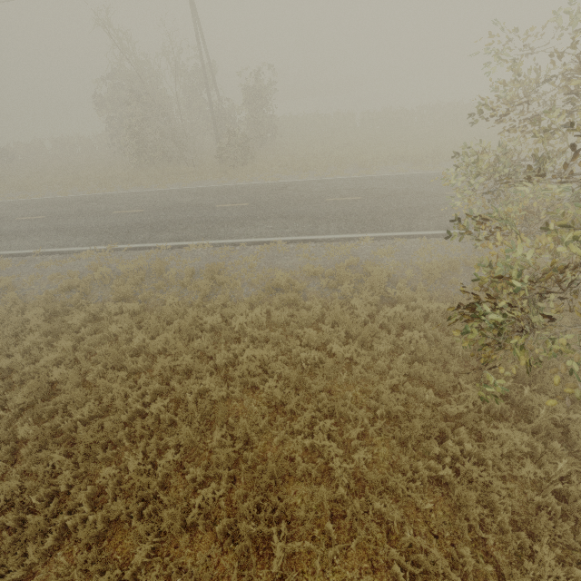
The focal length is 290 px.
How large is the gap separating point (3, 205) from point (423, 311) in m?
25.4

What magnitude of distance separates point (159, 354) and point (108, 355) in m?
1.33

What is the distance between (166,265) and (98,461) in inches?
291

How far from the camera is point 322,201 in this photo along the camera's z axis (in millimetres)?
14805

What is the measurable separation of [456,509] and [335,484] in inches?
83.3

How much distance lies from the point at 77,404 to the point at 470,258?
12531 millimetres

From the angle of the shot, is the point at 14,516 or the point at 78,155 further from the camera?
the point at 78,155

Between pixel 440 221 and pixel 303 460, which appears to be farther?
pixel 440 221

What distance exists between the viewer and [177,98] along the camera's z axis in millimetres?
19469

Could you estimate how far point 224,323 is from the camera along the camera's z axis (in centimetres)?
875

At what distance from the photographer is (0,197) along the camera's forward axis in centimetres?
2089

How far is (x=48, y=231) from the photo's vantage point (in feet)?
48.9

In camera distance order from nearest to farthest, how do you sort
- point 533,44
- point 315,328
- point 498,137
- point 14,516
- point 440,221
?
point 14,516 → point 315,328 → point 440,221 → point 498,137 → point 533,44

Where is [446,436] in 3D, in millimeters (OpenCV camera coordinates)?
(3211, 3005, 5992)

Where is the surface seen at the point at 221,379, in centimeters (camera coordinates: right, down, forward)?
(-175, 223, 731)

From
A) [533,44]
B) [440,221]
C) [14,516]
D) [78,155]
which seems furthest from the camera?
[533,44]

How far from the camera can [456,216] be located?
224 inches

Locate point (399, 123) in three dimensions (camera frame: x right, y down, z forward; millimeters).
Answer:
(10197, -15528, 27078)

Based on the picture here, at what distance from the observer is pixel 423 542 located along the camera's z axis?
437 centimetres

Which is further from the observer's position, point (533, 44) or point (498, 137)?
point (533, 44)

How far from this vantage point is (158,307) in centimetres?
1004
